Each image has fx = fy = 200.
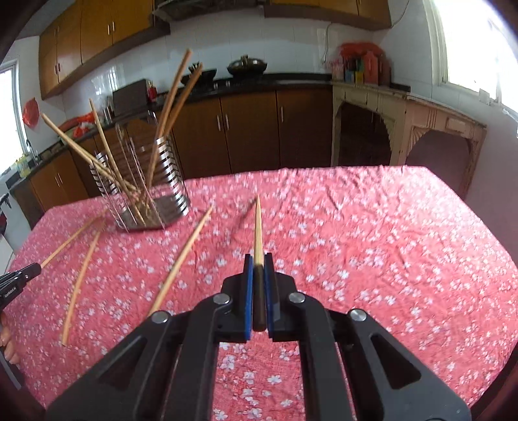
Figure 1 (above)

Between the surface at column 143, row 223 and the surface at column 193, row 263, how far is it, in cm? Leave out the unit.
12.8
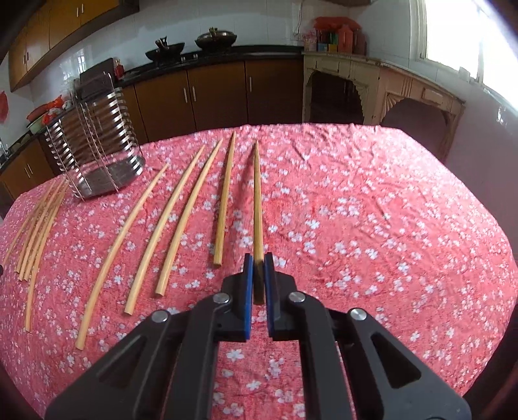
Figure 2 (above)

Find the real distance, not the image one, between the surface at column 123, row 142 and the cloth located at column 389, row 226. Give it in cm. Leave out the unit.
33.6
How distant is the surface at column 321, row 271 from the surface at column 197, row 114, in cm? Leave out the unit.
135.9
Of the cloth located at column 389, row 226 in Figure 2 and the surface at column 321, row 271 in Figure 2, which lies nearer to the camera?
surface at column 321, row 271 in Figure 2
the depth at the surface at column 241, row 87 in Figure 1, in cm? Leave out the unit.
113.3
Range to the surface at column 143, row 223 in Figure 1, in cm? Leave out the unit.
28.5
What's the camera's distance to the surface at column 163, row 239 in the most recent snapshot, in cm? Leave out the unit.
17.5
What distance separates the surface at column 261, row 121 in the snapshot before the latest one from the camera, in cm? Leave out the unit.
127.2
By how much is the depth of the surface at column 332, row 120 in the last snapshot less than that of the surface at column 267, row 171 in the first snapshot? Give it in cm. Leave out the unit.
55.8
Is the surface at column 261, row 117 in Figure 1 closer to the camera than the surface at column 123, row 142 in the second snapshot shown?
No
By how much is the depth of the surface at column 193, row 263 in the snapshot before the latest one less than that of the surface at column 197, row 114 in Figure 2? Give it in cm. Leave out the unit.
97.8
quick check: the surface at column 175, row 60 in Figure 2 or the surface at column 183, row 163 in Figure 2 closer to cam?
surface at column 183, row 163 in Figure 2
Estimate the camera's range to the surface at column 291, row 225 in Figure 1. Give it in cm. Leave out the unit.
27.3
